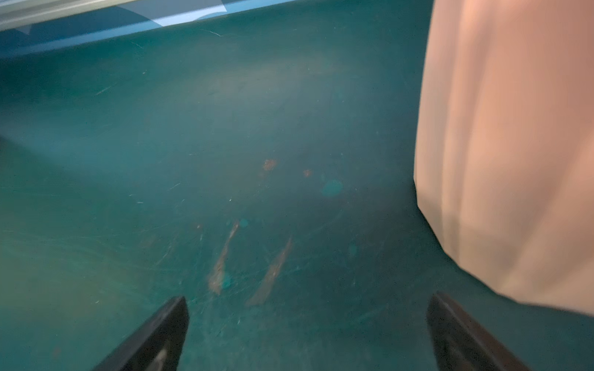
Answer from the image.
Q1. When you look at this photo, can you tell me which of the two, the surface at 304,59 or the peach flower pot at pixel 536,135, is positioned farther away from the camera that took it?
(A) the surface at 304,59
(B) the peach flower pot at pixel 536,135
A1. A

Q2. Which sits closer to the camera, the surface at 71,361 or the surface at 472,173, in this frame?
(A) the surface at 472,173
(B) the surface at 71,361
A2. A

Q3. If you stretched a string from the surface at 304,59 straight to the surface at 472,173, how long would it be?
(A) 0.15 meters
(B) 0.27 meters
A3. B

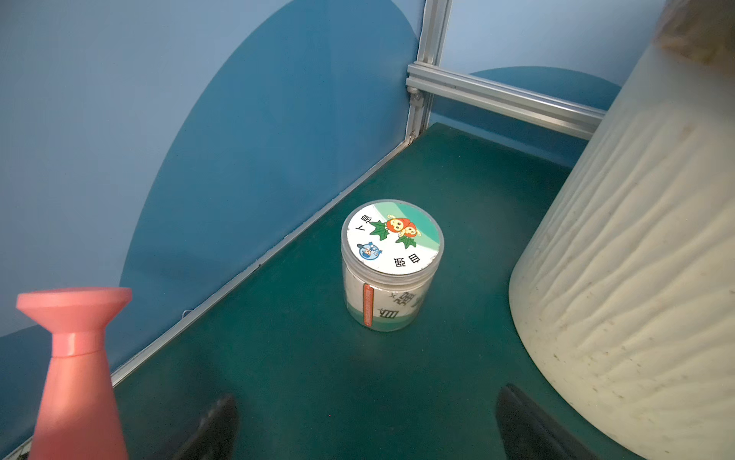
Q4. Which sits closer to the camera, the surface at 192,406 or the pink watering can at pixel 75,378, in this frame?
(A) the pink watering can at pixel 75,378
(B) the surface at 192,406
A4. A

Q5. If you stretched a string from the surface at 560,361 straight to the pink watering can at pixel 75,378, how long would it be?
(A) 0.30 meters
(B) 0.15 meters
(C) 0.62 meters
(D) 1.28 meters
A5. A

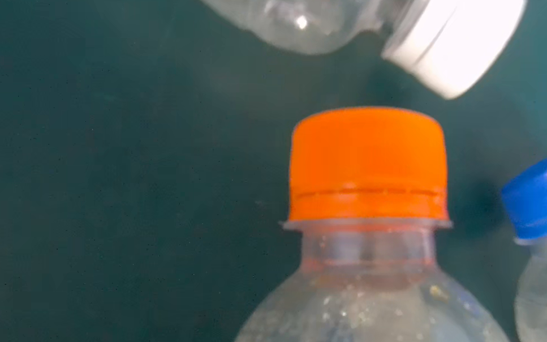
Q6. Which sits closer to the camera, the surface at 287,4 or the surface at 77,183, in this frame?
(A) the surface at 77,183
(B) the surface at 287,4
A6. B

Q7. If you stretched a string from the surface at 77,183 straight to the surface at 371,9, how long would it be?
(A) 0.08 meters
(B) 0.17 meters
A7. A

